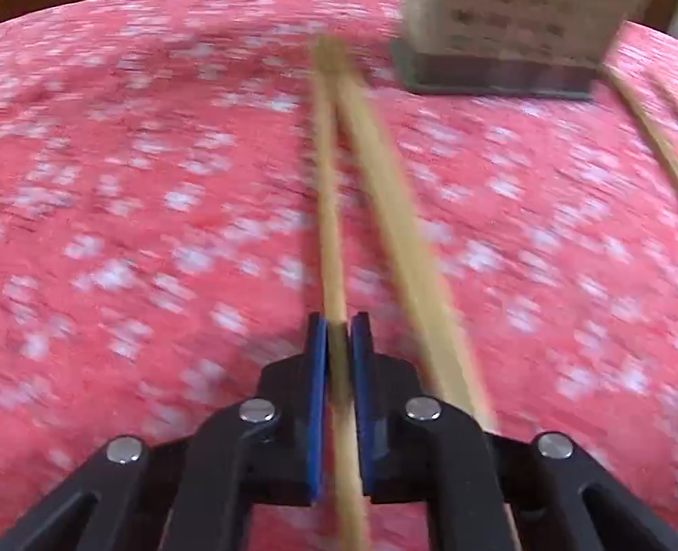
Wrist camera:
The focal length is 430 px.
- Can you tell if the spot at pixel (57,254) is closer to the camera than the spot at pixel (301,119)?
a. No
b. Yes
- b. Yes
- Tell me the distance between the spot at pixel (301,119) and the spot at pixel (262,109).
- 2 cm
- Camera-to-spot at pixel (526,330) range?
a. 2 cm
b. 13 cm
c. 8 cm
d. 4 cm
- b. 13 cm
- farther from camera: the spot at pixel (90,84) than the spot at pixel (390,429)?
a. Yes
b. No
- a. Yes
- How far does the spot at pixel (497,262) lie from the point of view of this shot?
a. 25 cm
b. 44 cm
c. 15 cm
- c. 15 cm
- Range to the spot at pixel (262,109)?
a. 36 cm
b. 18 cm
c. 13 cm
d. 25 cm
- b. 18 cm
- Next, the distance between the spot at pixel (497,262) and the spot at pixel (390,429).
a. 9 cm
b. 12 cm
- a. 9 cm
- Q: distance between the spot at pixel (57,254) and the spot at pixel (526,330)?
a. 9 cm
b. 17 cm
- b. 17 cm
